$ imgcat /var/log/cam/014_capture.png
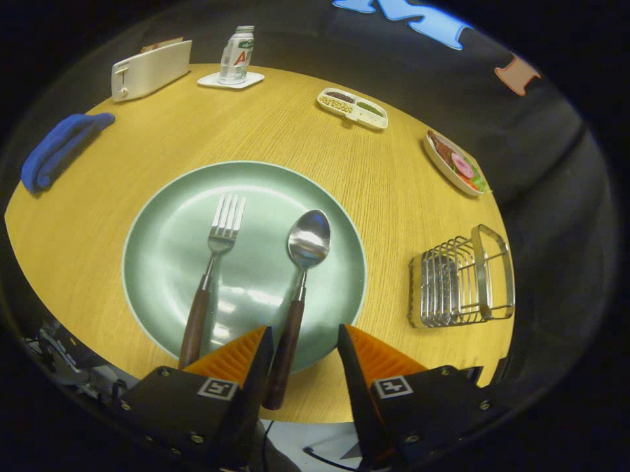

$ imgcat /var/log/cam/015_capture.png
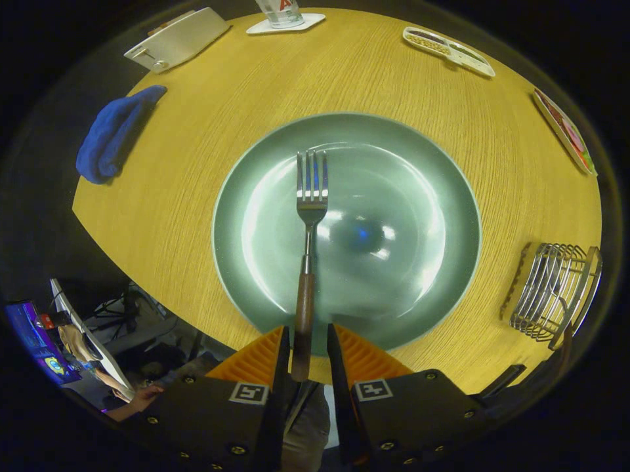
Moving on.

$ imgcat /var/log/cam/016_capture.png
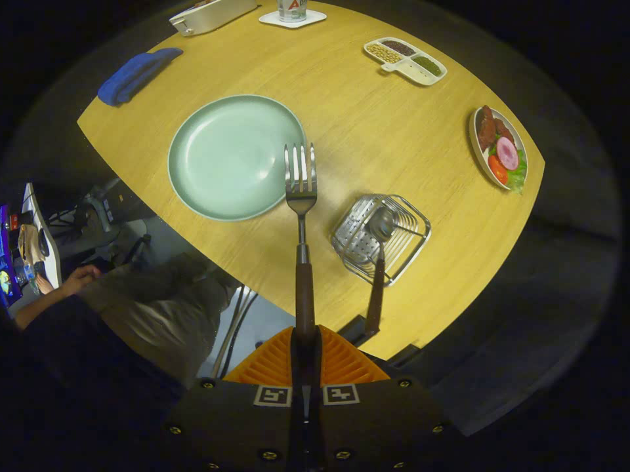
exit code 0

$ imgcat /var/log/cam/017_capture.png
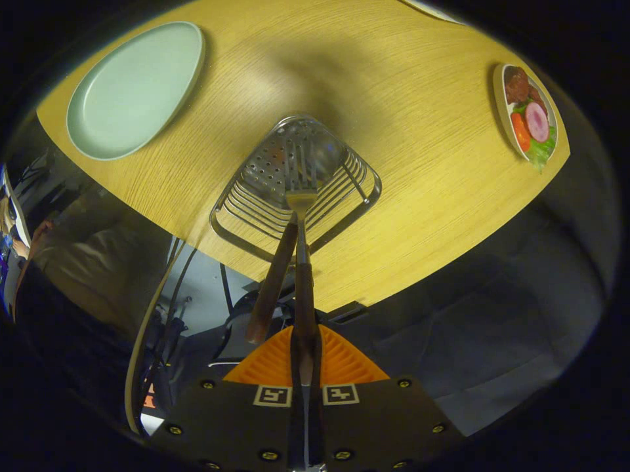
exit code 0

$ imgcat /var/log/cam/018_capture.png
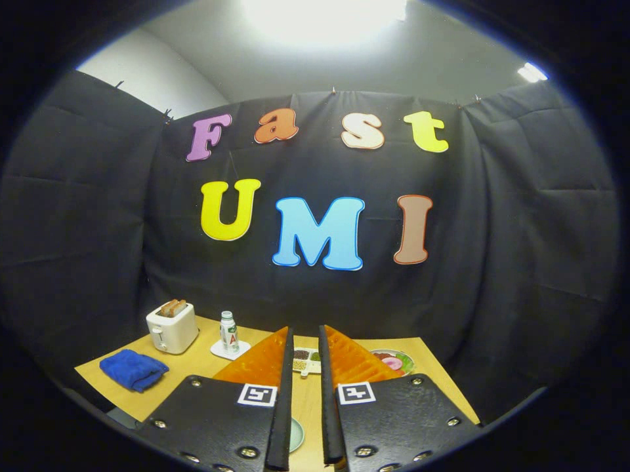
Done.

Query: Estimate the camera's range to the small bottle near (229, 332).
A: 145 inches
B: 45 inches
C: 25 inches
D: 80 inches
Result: C: 25 inches
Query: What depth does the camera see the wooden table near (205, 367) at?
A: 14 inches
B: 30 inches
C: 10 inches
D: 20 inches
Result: D: 20 inches
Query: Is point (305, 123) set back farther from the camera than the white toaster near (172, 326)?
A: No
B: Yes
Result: B: Yes
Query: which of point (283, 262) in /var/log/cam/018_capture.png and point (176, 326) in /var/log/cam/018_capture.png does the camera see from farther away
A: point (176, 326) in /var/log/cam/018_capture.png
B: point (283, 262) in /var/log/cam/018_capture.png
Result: B: point (283, 262) in /var/log/cam/018_capture.png
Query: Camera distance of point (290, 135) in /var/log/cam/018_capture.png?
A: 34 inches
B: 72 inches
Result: A: 34 inches
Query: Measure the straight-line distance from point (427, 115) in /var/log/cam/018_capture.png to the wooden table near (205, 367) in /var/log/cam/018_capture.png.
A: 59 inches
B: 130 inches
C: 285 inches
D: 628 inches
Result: A: 59 inches
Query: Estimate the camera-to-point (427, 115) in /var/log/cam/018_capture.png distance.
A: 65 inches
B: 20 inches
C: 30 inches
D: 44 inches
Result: C: 30 inches
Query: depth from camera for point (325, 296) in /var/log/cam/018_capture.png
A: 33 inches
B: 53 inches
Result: A: 33 inches
